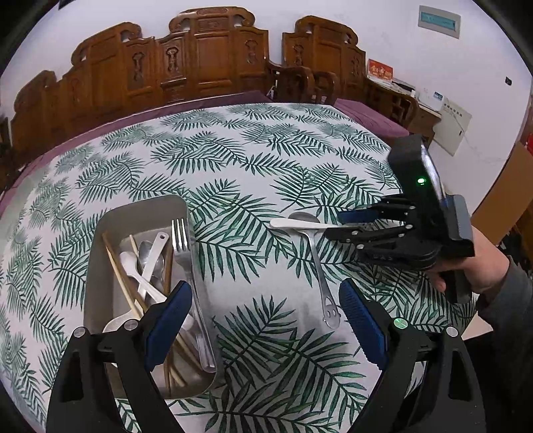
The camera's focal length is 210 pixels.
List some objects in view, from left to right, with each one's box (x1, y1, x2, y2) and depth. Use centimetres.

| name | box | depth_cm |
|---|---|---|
| gray plastic tray | [84, 195, 223, 398] | 16.3 |
| wooden chopstick | [102, 232, 187, 387] | 17.3 |
| white plastic spoon | [103, 310, 195, 332] | 17.7 |
| white plastic spoon | [120, 251, 166, 303] | 18.8 |
| metal spoon | [139, 241, 164, 281] | 21.2 |
| wooden chopstick | [163, 242, 174, 398] | 14.8 |
| metal fork | [172, 218, 216, 373] | 22.7 |
| wooden chopstick | [173, 333, 204, 374] | 16.3 |
| white plastic spoon | [269, 218, 339, 230] | 26.8 |
| metal spoon | [289, 212, 340, 329] | 19.7 |
| red box | [367, 59, 393, 82] | 114.0 |

